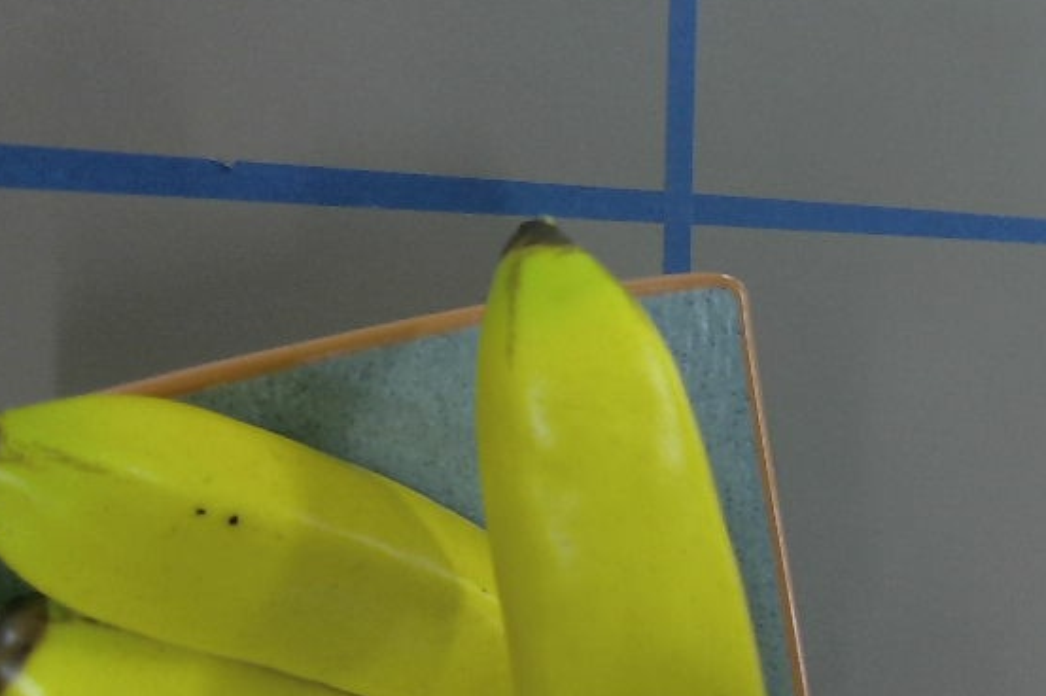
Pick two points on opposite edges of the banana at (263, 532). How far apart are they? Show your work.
Physical size ≈ 3.9 cm
Edge pixels: (222, 655), (294, 442)
Size in the image = √((294 - 222)² + (655 - 442)²) = 225 px
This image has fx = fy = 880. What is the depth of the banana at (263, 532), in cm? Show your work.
Depth = focal length · physical size / size in the image = 880 · 3.9 / 225 = 15.3 cm
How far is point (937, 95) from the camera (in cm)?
32.5
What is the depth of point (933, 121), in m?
0.325
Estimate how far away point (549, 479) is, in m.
0.123
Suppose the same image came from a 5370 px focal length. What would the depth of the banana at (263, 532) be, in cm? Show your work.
Depth = focal length · physical size / size in the image = 5370 · 3.9 / 225 = 93.1 cm
